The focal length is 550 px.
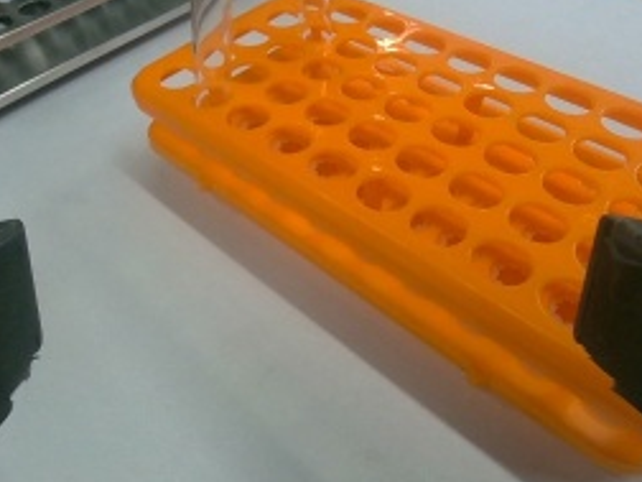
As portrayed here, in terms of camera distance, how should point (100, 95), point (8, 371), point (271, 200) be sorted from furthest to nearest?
point (100, 95)
point (271, 200)
point (8, 371)

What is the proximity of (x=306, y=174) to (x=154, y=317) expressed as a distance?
0.274 feet

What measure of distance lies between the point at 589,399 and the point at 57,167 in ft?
0.826

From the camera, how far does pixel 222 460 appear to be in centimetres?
18.0

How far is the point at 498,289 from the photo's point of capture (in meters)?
0.167

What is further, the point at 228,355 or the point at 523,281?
the point at 228,355

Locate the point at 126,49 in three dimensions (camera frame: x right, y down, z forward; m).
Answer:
(-0.126, -0.123, 0.346)

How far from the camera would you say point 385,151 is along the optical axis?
20.7 centimetres

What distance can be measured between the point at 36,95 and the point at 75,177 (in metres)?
0.084

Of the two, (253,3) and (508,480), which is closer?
(508,480)

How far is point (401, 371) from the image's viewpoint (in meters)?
0.203

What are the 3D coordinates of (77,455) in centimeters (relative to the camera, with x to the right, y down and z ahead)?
(-8.2, 7.2, 17.8)

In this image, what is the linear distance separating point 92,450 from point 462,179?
15.7 cm

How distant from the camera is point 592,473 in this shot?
0.182 meters

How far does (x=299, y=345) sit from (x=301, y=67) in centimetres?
12.1

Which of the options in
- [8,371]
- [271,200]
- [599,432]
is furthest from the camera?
[271,200]

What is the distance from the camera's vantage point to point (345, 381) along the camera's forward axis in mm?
200

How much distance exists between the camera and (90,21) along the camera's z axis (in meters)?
0.317

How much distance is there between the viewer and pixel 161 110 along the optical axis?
23.2 centimetres

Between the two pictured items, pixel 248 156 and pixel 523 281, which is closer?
pixel 523 281

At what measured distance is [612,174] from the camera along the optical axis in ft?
0.656

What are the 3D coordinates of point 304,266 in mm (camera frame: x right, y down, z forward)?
(-8, 11, 234)

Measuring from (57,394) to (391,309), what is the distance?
0.124 meters
